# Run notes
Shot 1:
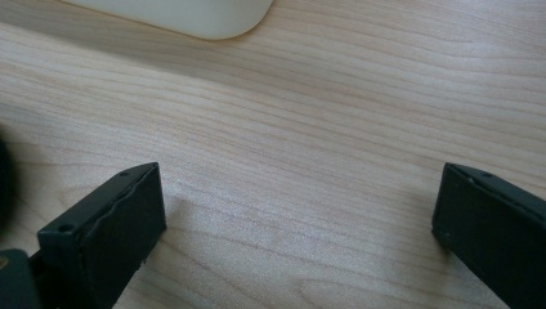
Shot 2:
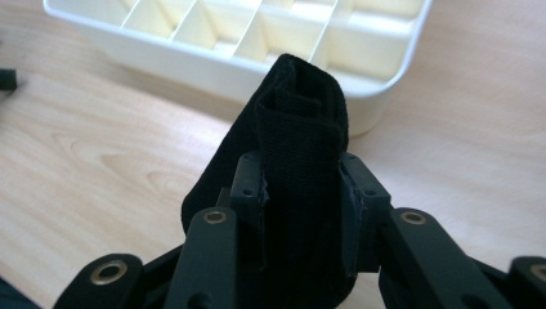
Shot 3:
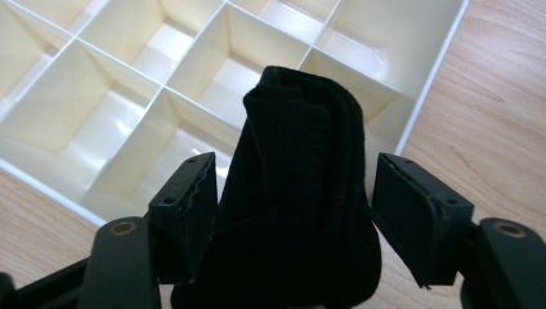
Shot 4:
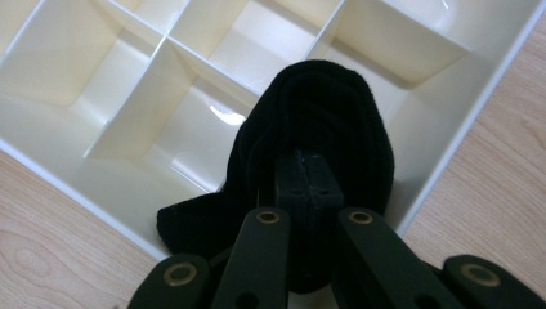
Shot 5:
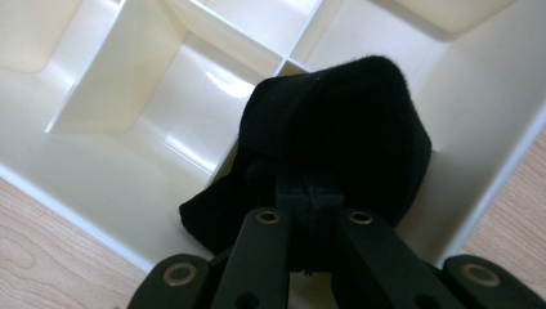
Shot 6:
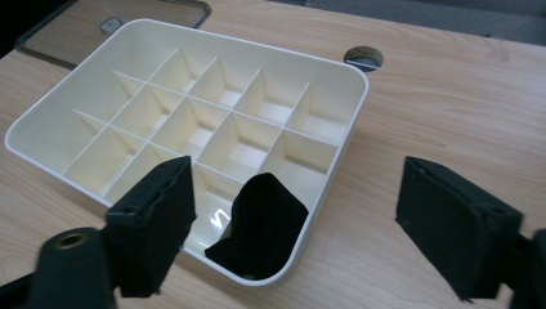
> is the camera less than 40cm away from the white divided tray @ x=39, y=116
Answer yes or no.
Yes.
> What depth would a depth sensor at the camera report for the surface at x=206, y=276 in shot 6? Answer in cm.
About 24.5cm.
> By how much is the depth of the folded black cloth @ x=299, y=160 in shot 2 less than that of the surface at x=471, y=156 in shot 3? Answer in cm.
11.5cm.
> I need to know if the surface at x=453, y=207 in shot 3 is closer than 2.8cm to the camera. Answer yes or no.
No.
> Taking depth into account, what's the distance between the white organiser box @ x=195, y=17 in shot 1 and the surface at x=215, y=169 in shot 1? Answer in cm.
About 6.9cm.
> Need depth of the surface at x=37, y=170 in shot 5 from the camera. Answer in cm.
About 7.3cm.
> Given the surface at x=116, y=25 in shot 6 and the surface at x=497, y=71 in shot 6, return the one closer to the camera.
The surface at x=497, y=71 in shot 6.
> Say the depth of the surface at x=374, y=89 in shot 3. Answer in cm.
About 16.4cm.
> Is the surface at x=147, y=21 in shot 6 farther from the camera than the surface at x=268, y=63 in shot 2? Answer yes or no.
Yes.
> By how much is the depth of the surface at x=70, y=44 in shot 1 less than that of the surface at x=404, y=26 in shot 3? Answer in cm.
5.2cm.
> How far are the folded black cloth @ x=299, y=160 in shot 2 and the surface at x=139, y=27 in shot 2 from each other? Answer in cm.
About 24.7cm.
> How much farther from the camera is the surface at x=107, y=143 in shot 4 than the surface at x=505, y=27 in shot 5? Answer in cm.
3.2cm.
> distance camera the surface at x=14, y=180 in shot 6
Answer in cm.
About 32.9cm.
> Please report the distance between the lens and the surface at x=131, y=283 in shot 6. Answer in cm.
About 6.6cm.
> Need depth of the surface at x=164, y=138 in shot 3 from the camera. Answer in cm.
About 17.9cm.
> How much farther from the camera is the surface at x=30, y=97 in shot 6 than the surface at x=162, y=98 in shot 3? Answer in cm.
25.4cm.
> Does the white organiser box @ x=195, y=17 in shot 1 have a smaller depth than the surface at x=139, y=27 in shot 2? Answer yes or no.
Yes.
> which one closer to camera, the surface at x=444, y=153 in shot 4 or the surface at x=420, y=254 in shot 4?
The surface at x=444, y=153 in shot 4.
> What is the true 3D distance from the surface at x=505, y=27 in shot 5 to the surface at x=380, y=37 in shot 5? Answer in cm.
About 5.0cm.
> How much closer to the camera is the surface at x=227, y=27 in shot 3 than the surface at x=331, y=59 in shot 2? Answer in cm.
5.1cm.
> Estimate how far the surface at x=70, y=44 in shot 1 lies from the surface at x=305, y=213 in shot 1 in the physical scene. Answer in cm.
About 13.9cm.
